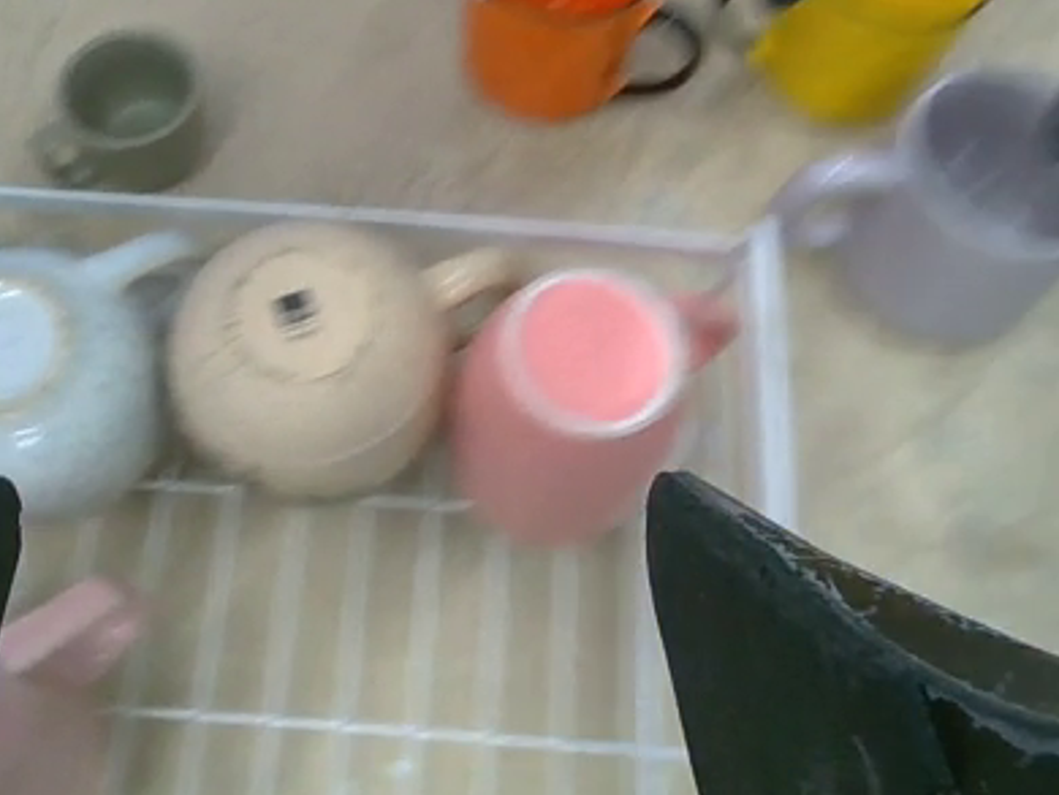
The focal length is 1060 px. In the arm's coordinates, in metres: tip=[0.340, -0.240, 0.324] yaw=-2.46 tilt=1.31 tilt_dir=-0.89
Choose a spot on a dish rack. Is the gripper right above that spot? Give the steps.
Dish rack: pixel (395, 744)
Going straight down, the gripper lands at: (352, 737)
Gap right in the image: about 0.017 m
Gap up in the image: about -0.003 m
Image right, in the arm's axes = (cos(yaw), sin(yaw)) = (cos(-2.46), sin(-2.46)) = (-0.777, -0.630)
Image up, in the arm's axes = (-sin(yaw), cos(yaw)) = (0.630, -0.777)
Move = gap right * image right + gap up * image up = 0.017 * (-0.777, -0.630) + (-0.003) * (0.630, -0.777) = (-0.015, -0.008) m
Target = tip + move = (0.340, -0.240) + (-0.015, -0.008) = (0.325, -0.248) m
Distance to move = sqrt((-0.015)^2 + (-0.008)^2) = 0.017 m
Lined up (within 0.02 m)? 0.017 < 0.02, so yes
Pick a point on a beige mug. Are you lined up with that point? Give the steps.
Beige mug: pixel (310, 340)
Going straight down, the gripper lands at: (352, 737)
Gap right in the image: about -0.013 m
Gap up in the image: about 0.106 m
Image right, in the arm's axes = (cos(yaw), sin(yaw)) = (cos(-2.46), sin(-2.46)) = (-0.777, -0.630)
Image up, in the arm's axes = (-sin(yaw), cos(yaw)) = (0.630, -0.777)
Move = gap right * image right + gap up * image up = -0.013 * (-0.777, -0.630) + 0.106 * (0.630, -0.777) = (0.077, -0.074) m
Target = tip + move = (0.340, -0.240) + (0.077, -0.074) = (0.417, -0.314) m
Distance to move = sqrt(0.077^2 + (-0.074)^2) = 0.107 m
Lined up (within 0.02 m)? 0.107 >= 0.02, so no
